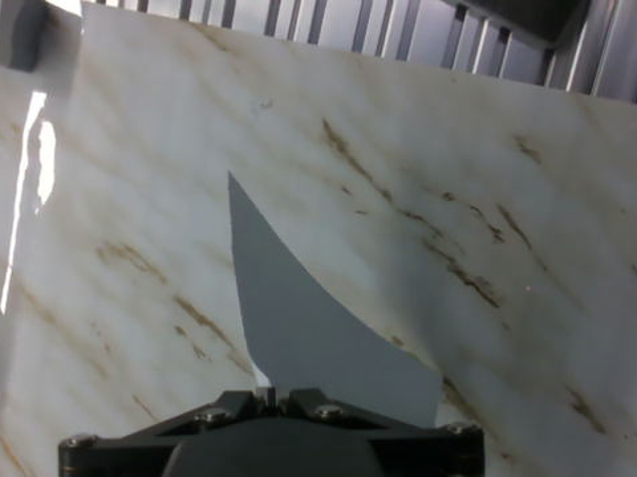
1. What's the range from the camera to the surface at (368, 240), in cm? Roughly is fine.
approx. 55 cm
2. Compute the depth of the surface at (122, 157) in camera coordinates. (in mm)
approx. 554 mm
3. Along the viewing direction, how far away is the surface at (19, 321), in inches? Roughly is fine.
approx. 23 in
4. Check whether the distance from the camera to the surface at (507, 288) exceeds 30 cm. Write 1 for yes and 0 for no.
1
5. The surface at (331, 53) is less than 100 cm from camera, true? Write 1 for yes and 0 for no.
1
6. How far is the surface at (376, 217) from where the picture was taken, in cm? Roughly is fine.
approx. 55 cm
